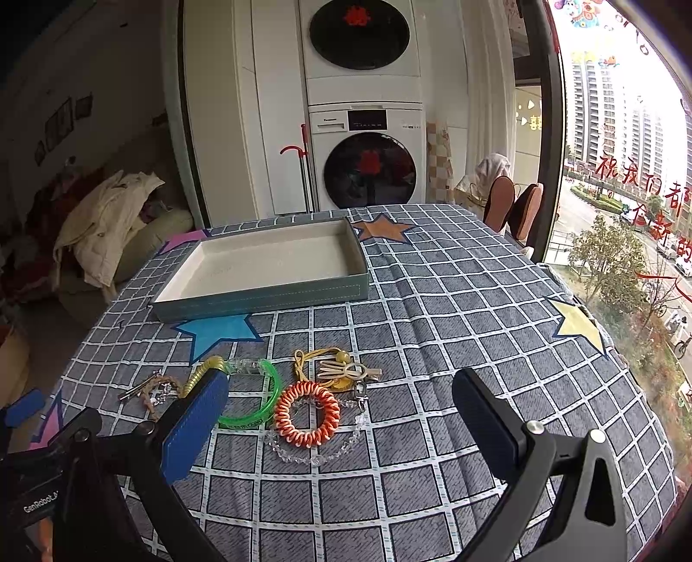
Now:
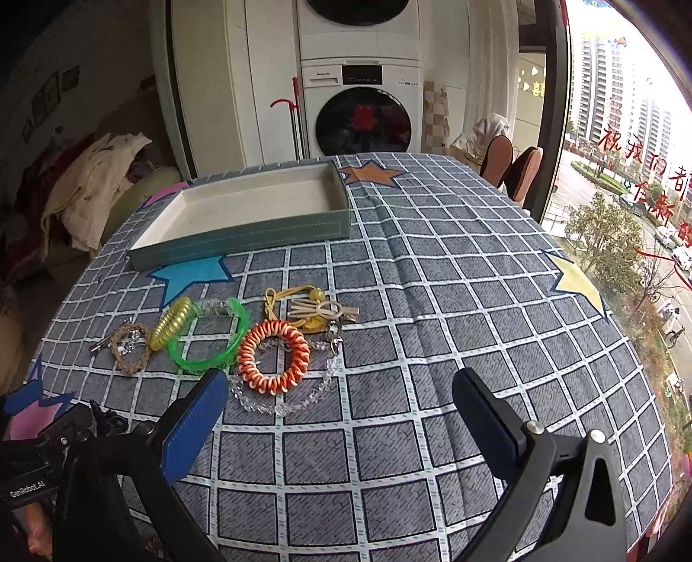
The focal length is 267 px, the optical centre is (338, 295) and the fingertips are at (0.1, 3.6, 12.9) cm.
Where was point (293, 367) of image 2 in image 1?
[326, 424]
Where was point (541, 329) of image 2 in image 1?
[544, 375]
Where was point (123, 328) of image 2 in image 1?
[153, 380]
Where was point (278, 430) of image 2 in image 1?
[314, 478]
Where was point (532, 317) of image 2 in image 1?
[535, 365]
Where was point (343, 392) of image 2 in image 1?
[370, 443]
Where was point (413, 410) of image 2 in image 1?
[432, 456]
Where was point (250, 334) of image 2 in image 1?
[285, 395]
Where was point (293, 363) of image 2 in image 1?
[326, 420]
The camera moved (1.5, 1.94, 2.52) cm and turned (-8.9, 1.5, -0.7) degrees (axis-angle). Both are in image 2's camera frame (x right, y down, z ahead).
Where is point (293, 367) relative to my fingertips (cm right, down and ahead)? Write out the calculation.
In image 1: (326, 424)
Lens distortion: small
Corrected for the turn = (326, 424) rotated by (8.9, -1.5, 0.7) degrees = (319, 376)
Disparity in x = 319 − 293 = 26 px
Pixels from centre = 319 − 338 = -19 px
Depth = (focal length × move right − pixels from centre × move ahead) ÷ disparity = (267 × 1.5 − (-19) × 2.52) ÷ 26 = (400.5 − (-47.88)) ÷ 26 = 448.38 ÷ 26 = 17.2 cm
Right of the camera ≈ -3.0 cm
Down from the camera ≈ 4.8 cm
From the fingertips = (right, down, depth) − fingertips = (-3.0, 4.8, 17.2) − (0.1, 3.6, 12.9) = (-3.1, 1.2, 4.3) cm
If I closed now, would that point be between the fingertips? no
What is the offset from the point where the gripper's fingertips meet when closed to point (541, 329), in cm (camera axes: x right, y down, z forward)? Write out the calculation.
In image 1: (544, 375)
Lens distortion: too large to triangulate
Depth by eye ≈ 18.9 cm
Right of the camera ≈ 18.5 cm
Down from the camera ≈ 3.1 cm
From the fingertips = (right, down, depth) − fingertips = (18.5, 3.1, 18.9) − (0.1, 3.6, 12.9) = (18.4, -0.5, 6.0) cm
If I closed now, would that point be between the fingertips? no
